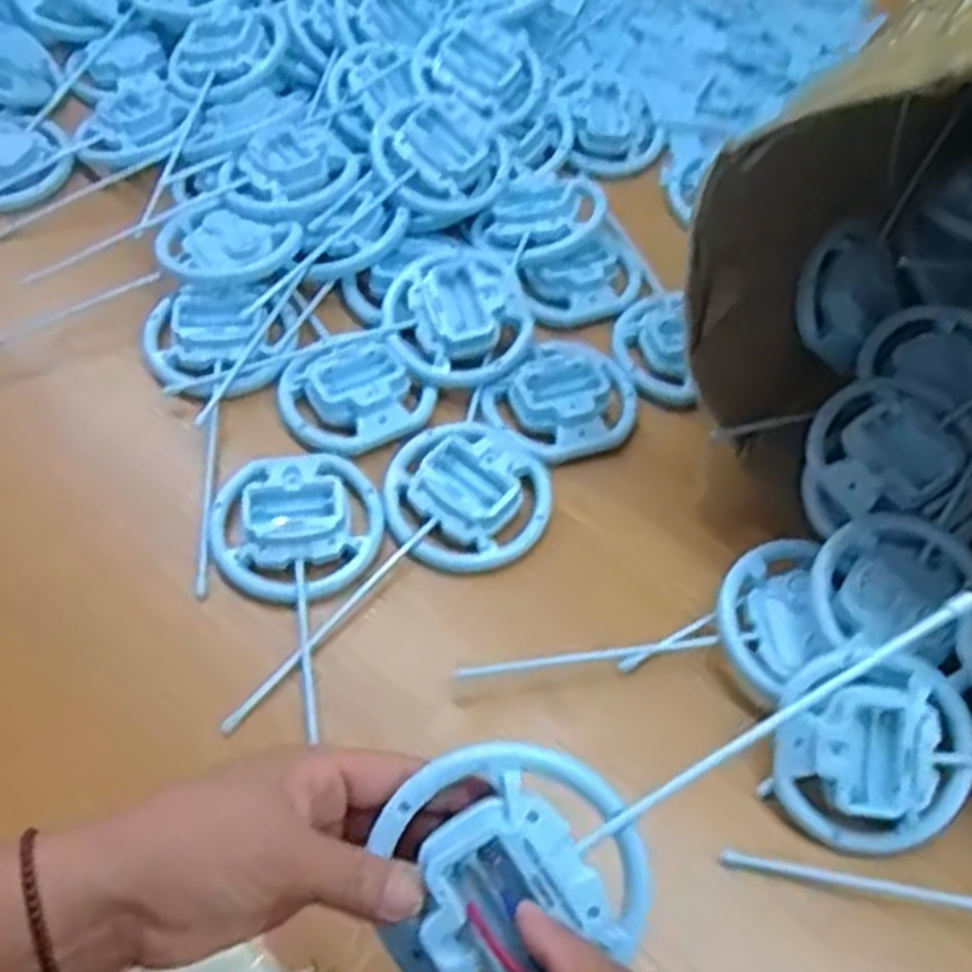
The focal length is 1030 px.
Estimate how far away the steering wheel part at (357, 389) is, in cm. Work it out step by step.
Endpoints: (276, 396), (438, 396)
True size ≈ 11.1 cm
Size in pixels = 438 − 276 = 162 px
Depth = focal length × true size / size in pixels = 1030 × 11.1 / 162 = 70.6 cm
